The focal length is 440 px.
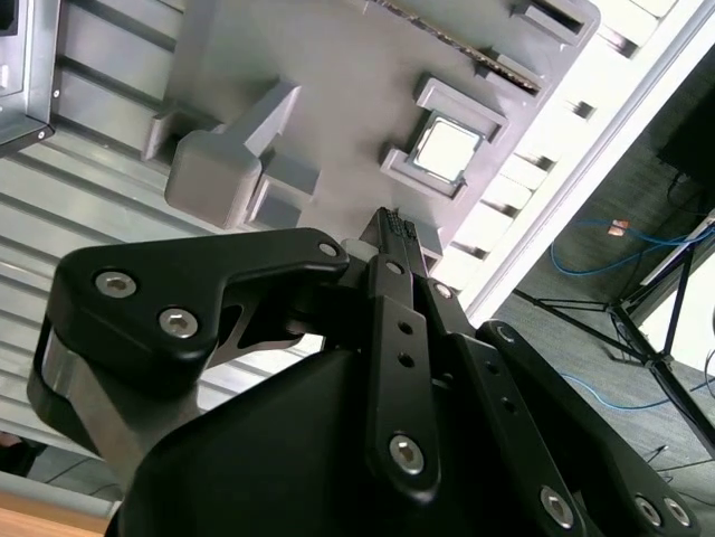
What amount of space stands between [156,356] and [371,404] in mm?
34

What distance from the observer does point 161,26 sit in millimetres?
265

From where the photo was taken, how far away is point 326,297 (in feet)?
0.363

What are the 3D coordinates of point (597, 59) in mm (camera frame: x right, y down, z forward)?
(147, -125, 266)

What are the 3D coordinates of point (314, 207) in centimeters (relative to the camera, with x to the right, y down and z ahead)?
(-3.0, -4.2, 31.7)

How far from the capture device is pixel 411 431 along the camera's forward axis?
0.068 meters

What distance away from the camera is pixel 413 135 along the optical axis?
0.287m

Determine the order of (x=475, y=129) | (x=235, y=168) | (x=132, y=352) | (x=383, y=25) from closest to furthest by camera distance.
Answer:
(x=132, y=352) < (x=235, y=168) < (x=383, y=25) < (x=475, y=129)

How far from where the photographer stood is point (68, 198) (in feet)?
1.074

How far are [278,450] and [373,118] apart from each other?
0.251 metres

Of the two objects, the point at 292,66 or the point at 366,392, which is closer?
the point at 366,392

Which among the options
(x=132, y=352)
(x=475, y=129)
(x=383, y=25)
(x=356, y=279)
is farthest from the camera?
(x=475, y=129)

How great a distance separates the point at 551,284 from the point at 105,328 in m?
1.458

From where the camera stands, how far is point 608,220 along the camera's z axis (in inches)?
49.05

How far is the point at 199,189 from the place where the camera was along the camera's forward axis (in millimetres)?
162

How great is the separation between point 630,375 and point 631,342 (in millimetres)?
524

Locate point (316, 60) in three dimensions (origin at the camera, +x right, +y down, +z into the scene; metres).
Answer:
(-0.024, -0.124, 0.266)

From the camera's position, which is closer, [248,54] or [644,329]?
[248,54]

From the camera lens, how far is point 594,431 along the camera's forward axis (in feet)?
0.302

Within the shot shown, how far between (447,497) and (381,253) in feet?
0.234

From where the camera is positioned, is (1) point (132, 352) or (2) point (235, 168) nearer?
(1) point (132, 352)

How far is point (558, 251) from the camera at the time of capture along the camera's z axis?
4.290 ft

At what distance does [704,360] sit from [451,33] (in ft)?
4.983
